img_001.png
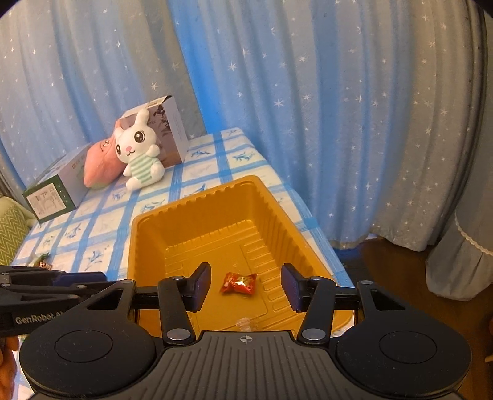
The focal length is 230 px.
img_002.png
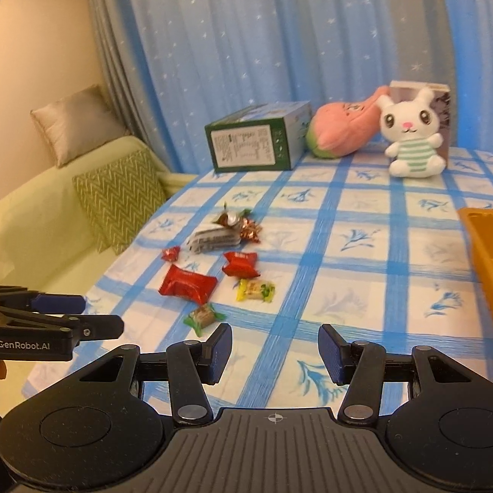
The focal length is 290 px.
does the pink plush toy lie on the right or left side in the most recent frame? right
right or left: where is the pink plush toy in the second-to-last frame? left
